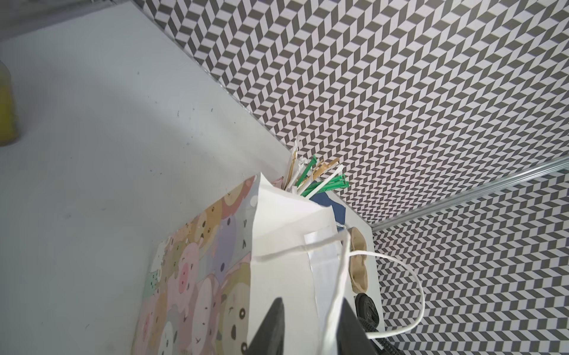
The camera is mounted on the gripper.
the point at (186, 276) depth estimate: 18.4 cm.
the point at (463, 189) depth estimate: 84.6 cm.
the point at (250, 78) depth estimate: 56.9 cm.
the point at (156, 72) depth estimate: 43.7 cm.
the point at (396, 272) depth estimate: 90.6 cm.
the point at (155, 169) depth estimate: 36.4 cm.
